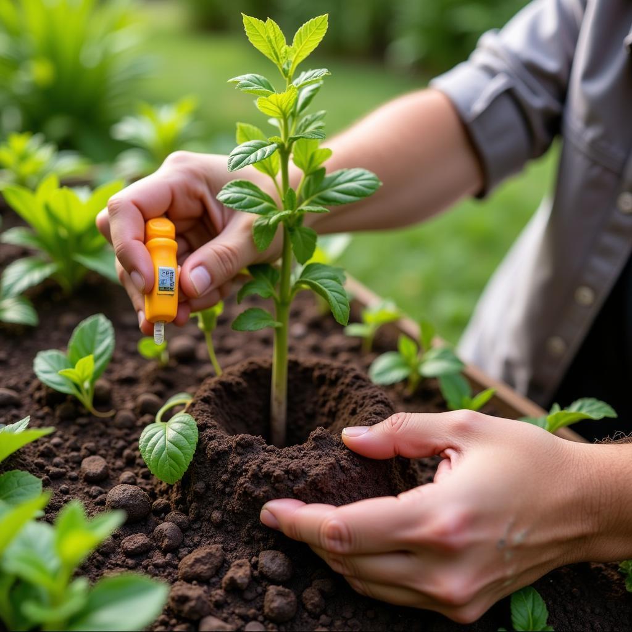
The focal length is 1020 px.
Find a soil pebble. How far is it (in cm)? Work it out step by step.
Position in the image: (201, 563)
Opposite edges: (178, 576), (223, 551)
Span in pixels = sqrt((223 - 178)**2 + (576 - 551)**2) = 51 px
Physical span ~ 2.9 cm
Depth = focal length * physical span / span in pixels = 1020 * 2.9 / 51 = 58.0 cm
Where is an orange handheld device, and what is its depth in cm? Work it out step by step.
Position in the image: (161, 274)
Opposite edges: (161, 217), (161, 344)
Span in pixels = 344 - 217 = 127 px
Physical span ~ 7.5 cm
Depth = focal length * physical span / span in pixels = 1020 * 7.5 / 127 = 60.2 cm
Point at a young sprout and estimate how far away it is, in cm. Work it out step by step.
Position in the image: (290, 198)
Opposite edges: (271, 21), (284, 444)
Span in pixels = sqrt((284 - 271)**2 + (444 - 21)**2) = 423 px
Physical span ~ 24.9 cm
Depth = focal length * physical span / span in pixels = 1020 * 24.9 / 423 = 60.0 cm
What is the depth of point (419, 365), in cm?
76.4
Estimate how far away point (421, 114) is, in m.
0.82
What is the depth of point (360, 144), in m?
0.78
